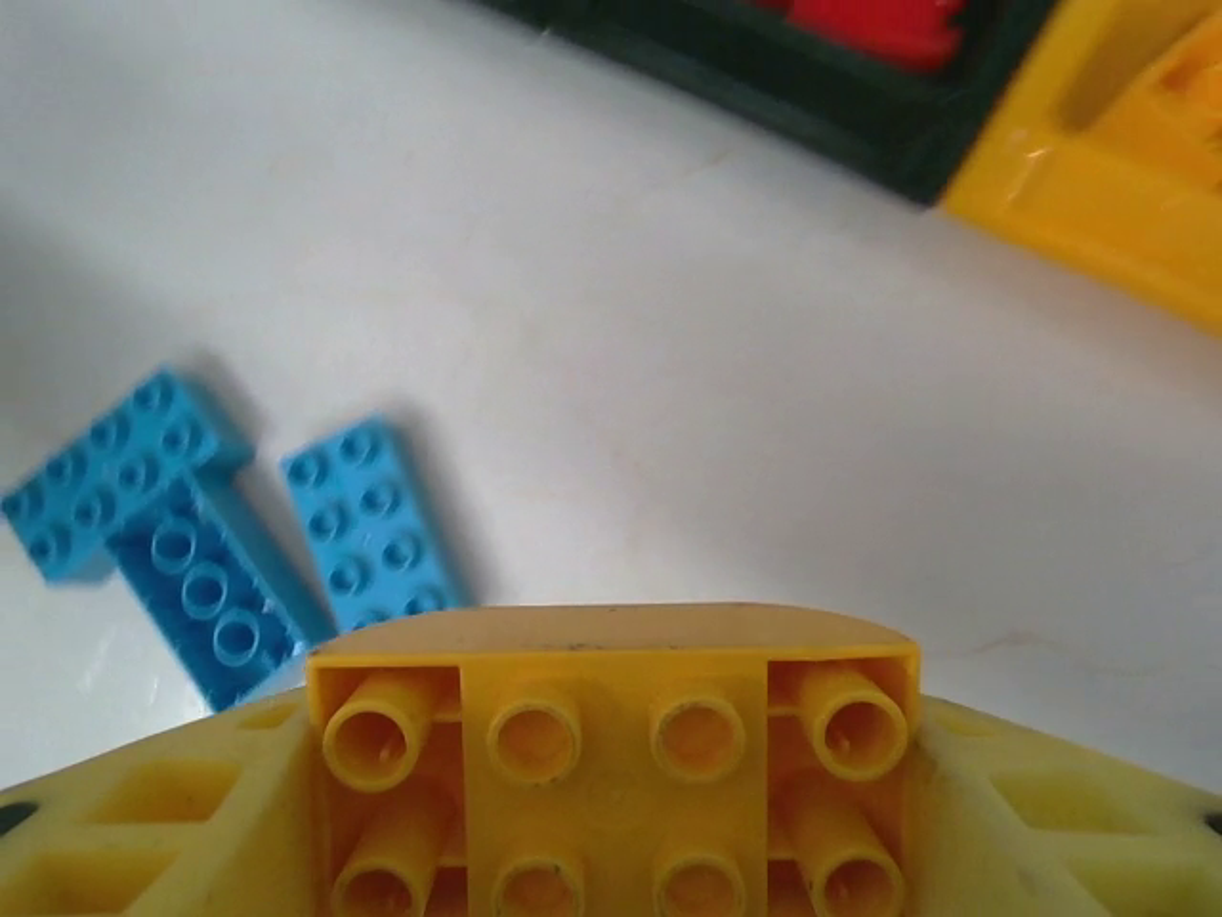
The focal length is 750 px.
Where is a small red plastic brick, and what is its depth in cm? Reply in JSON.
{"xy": [909, 33], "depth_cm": 19.7}
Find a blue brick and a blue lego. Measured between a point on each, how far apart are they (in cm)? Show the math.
Blue brick: at (231, 606), depth ≈ 20.5 cm
Blue lego: at (384, 564), depth ≈ 19.8 cm
Difference in the image plane ≈ 4.6 cm
Depth difference = 20.5 - 19.8 = 0.7 cm
Total distance = √(difference in the image plane² + depth difference²) = √(4.6² + 0.7²) = 4.7 cm
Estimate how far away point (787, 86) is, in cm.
19.4
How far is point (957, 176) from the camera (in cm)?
18.7
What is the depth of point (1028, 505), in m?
0.207
